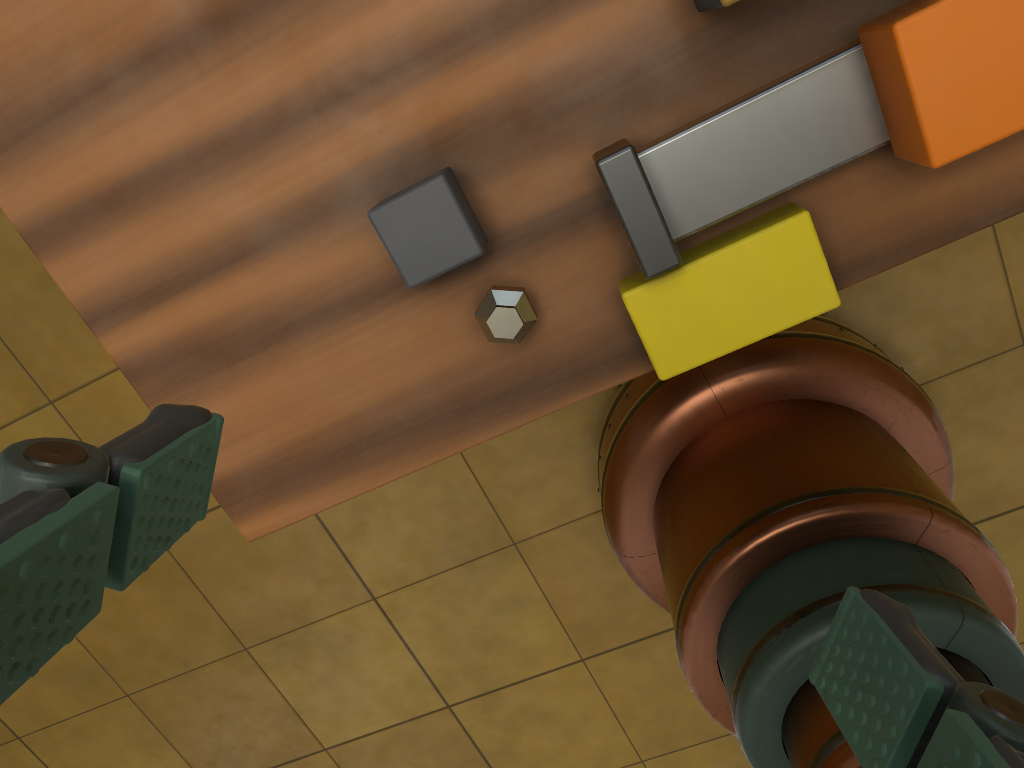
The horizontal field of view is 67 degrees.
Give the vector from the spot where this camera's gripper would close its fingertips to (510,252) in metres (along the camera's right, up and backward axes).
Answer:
(-0.004, 0.094, -0.167)

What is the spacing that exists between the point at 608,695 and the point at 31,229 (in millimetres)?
1445

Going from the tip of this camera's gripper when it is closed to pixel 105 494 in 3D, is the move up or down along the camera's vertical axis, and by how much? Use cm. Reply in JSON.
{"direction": "up", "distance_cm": 1.9}

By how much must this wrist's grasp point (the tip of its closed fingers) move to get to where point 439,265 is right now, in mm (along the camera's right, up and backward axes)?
(-33, 85, -146)

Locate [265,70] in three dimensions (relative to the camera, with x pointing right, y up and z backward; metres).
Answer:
(-0.099, 0.126, -0.310)

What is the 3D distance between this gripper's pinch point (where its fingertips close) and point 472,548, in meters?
1.278

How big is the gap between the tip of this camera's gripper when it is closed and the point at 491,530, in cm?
125.2

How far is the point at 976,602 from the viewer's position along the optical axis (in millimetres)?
763

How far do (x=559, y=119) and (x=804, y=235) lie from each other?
0.356 feet

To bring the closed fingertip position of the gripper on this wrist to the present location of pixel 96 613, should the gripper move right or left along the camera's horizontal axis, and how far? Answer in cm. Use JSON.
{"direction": "left", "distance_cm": 7.2}

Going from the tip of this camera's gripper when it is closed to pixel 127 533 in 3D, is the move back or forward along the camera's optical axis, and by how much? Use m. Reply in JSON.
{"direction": "back", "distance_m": 0.036}

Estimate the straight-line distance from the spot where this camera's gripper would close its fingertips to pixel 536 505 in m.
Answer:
1.219

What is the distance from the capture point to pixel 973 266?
3.839ft

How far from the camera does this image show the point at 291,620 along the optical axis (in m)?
1.503

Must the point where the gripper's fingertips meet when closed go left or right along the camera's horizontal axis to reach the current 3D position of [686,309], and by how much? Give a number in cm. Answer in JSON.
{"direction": "right", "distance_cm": 6.9}

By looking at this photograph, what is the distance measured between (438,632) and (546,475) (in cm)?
41.0

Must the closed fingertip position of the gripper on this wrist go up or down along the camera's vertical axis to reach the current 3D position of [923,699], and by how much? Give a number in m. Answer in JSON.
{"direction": "down", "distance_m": 0.020}

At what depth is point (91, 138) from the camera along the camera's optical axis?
1.064ft

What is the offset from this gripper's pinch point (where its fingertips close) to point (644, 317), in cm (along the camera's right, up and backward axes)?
(5.2, 6.4, -15.3)

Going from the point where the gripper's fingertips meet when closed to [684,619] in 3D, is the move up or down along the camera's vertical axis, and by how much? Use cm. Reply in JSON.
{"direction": "down", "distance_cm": 23.6}
